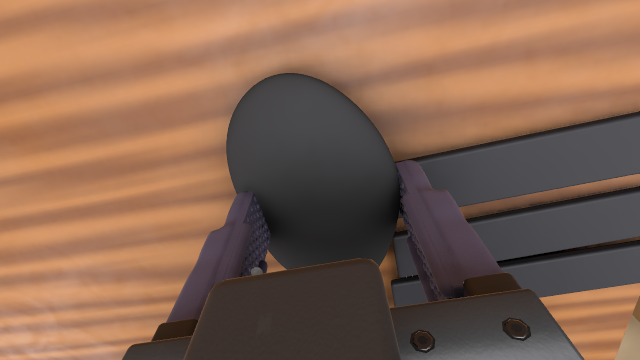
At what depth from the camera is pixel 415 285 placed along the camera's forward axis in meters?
0.20

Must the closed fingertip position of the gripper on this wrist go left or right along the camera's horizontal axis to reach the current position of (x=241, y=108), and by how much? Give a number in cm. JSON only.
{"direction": "left", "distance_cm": 3.9}

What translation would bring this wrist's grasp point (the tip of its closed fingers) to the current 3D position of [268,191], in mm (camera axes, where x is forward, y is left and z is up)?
(-11, 29, 4)

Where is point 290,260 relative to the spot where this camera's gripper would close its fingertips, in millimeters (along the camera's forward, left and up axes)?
(16, 21, -35)

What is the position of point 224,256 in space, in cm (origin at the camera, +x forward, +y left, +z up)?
(11.4, 3.5, -2.8)

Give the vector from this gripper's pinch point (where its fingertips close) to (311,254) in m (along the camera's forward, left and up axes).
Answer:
(0.004, 0.009, -0.029)

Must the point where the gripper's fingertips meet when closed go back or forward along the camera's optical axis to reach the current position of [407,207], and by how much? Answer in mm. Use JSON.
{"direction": "back", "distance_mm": 40}

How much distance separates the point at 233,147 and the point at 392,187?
7.6 centimetres

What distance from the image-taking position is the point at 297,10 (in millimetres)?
138

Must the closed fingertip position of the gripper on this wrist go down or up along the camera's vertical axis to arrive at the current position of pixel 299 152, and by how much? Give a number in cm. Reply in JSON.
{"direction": "up", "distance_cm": 2.1}

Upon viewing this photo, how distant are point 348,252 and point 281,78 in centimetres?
8.8

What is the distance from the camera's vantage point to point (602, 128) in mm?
153

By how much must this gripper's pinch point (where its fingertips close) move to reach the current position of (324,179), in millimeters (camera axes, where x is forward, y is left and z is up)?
(-25, 3, 10)

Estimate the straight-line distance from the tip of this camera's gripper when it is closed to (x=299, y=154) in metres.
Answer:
0.04

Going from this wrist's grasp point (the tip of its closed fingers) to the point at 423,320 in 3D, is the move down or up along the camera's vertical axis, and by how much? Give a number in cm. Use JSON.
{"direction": "down", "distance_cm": 2.0}

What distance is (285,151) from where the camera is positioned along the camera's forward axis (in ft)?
0.43

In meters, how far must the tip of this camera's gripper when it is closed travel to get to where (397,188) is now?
0.04

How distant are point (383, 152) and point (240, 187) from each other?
74 millimetres

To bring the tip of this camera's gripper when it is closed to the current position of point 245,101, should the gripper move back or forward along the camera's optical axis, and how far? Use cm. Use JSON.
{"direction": "back", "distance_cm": 2.1}

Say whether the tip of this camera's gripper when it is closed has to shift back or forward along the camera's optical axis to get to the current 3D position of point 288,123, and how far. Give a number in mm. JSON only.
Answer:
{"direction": "back", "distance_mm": 30}
